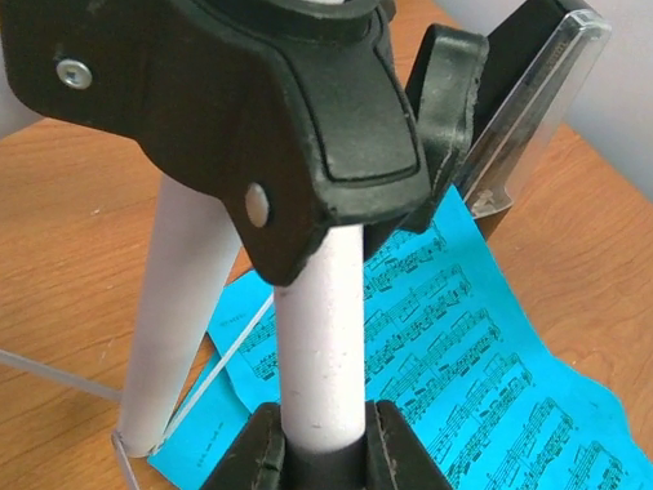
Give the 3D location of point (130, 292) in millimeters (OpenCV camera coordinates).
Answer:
(-116, 28, 297)

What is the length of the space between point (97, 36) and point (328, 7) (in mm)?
30

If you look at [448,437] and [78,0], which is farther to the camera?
[448,437]

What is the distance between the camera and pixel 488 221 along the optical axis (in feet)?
1.233

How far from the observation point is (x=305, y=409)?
0.232 feet

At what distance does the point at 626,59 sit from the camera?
626mm

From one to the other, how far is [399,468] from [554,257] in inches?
18.03

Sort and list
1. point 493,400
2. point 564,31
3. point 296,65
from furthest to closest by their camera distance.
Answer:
point 493,400
point 564,31
point 296,65

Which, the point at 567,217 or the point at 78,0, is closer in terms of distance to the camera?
the point at 78,0

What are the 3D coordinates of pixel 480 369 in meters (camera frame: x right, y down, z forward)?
(0.108, 0.087, 0.353)

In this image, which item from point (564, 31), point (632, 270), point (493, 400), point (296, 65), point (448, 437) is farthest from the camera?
point (632, 270)

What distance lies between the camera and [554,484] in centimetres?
32.0

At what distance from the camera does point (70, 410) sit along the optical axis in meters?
0.246

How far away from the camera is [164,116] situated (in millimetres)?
69

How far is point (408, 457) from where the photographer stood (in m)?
0.066

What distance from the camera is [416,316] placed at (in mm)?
354

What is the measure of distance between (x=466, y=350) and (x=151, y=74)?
12.94 inches

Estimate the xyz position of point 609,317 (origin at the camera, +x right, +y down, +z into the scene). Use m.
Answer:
(0.253, 0.065, 0.451)

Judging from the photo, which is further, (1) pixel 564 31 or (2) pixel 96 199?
(2) pixel 96 199

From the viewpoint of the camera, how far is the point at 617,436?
35.8 cm

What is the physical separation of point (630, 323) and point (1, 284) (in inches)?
19.37

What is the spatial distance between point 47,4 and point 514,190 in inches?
14.02
